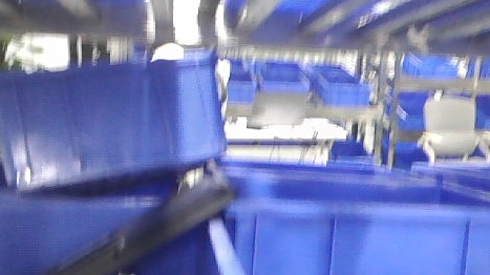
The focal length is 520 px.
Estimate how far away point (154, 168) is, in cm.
81.9
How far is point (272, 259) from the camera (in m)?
0.659
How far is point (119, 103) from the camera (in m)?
0.800
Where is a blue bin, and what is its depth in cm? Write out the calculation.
Pixel: (103, 121)
Opposite edges: (99, 65), (110, 178)
Size in the image = √((110 - 99)² + (178 - 65)²) = 114 px
Real size ≈ 17.3 cm
Depth = focal length × real size / size in the image = 520 × 17.3 / 114 = 78.9 cm
